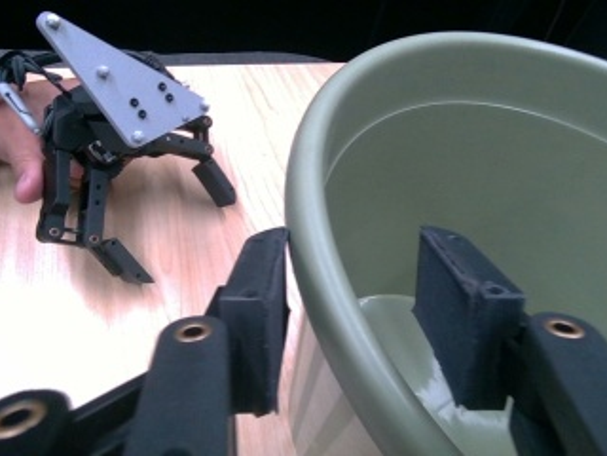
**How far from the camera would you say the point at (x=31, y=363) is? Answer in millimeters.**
Around 251 mm.

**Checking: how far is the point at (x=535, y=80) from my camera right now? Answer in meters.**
Around 0.19 m.

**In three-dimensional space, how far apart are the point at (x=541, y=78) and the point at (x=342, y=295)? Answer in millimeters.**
Around 171 mm.

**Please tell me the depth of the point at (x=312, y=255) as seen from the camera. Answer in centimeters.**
Around 9 cm.

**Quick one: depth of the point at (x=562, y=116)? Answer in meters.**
Around 0.20 m.

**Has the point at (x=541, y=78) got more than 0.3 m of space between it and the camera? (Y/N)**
N.

